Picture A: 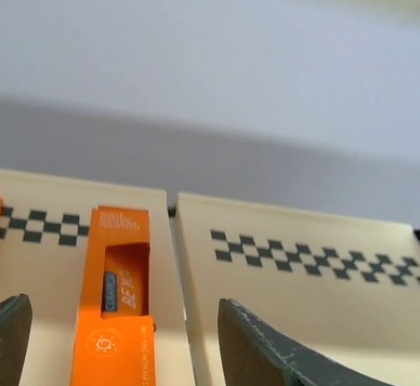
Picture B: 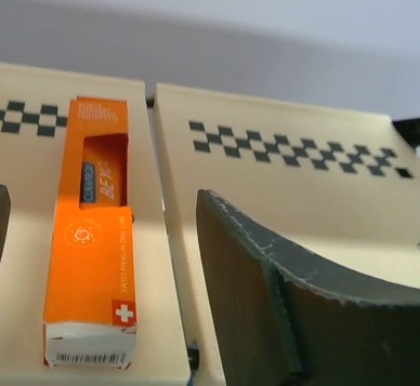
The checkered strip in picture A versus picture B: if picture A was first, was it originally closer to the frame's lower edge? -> yes
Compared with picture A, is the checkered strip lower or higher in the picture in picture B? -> higher
